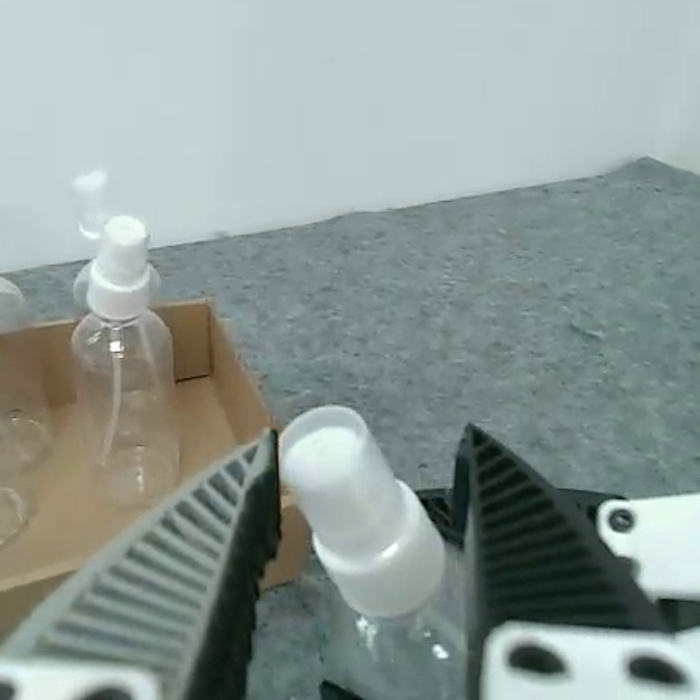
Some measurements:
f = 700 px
<question>Quick check: width of the bottle seen at (x=123, y=343) in mm? Answer in JSON.</question>
<answer>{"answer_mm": 40}</answer>
<question>What's the depth of the bottle seen at (x=123, y=343) in this frame in mm? Answer in JSON.</question>
<answer>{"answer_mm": 291}</answer>
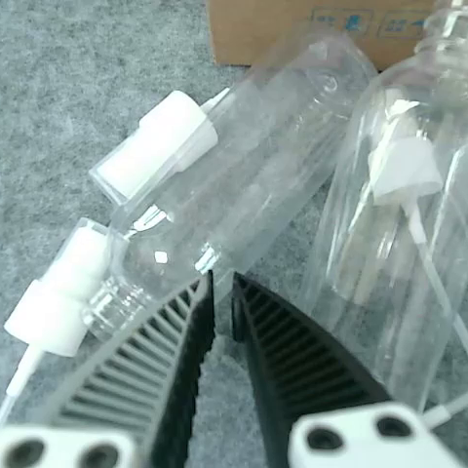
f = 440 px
<question>What's the depth of the bottle seen at (x=214, y=214) in this frame in mm? Answer in JSON.</question>
<answer>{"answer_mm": 158}</answer>
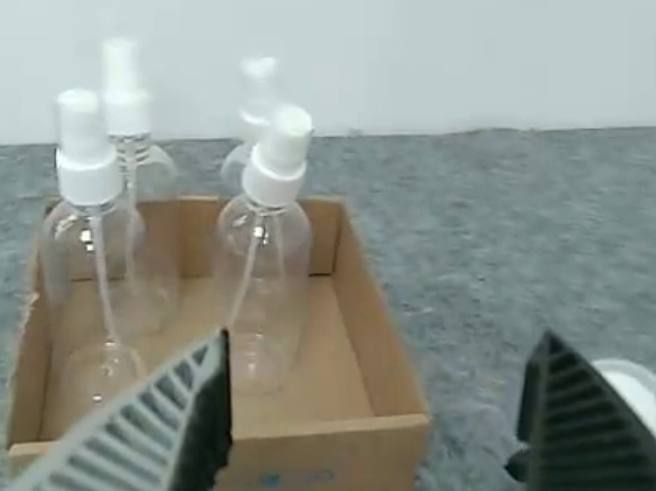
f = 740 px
<question>What's the depth of the cardboard box in this frame in mm? Answer in JSON.</question>
<answer>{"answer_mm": 280}</answer>
